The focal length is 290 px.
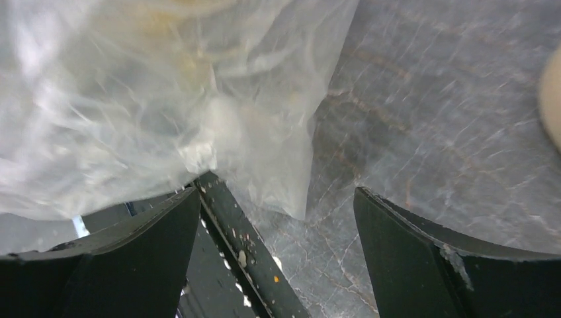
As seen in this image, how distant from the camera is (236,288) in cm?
23.0

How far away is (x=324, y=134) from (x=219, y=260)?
0.137 meters

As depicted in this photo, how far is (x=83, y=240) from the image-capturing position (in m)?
0.081

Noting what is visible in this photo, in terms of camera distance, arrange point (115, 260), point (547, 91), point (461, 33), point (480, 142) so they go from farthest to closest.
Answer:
point (461, 33), point (480, 142), point (547, 91), point (115, 260)

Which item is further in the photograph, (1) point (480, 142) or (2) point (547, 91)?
(1) point (480, 142)

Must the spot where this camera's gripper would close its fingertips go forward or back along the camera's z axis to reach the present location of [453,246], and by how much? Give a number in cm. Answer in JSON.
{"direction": "back", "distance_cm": 7.7}

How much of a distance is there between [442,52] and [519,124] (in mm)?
75

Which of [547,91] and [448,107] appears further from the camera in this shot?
[448,107]

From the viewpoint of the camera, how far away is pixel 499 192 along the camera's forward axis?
7.42 inches

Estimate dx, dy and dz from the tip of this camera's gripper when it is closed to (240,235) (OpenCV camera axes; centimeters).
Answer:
(-3.2, 4.7, 9.3)

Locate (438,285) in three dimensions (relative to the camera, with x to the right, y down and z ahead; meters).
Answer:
(0.040, 0.032, 0.071)

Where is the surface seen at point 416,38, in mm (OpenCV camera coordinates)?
(111, -98, 229)

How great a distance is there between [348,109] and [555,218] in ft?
0.493

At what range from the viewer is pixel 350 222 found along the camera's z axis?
21.4 centimetres

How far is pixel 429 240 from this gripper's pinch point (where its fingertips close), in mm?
83

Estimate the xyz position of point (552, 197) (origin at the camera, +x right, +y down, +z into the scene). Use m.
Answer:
(0.173, 0.023, 0.179)

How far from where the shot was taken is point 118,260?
7.4cm

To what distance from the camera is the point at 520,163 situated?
0.618 ft

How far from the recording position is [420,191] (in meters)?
0.204

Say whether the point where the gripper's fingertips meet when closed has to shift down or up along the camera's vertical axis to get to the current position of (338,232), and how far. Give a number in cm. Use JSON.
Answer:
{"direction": "down", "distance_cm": 3.8}

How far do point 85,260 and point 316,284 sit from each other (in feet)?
0.591

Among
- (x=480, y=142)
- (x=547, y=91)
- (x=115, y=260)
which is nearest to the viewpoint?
(x=115, y=260)

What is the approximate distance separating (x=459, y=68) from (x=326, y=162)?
12.2cm

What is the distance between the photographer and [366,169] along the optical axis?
219 mm

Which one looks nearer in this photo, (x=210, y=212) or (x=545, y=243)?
(x=545, y=243)

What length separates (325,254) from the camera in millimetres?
214

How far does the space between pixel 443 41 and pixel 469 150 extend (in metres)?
0.089
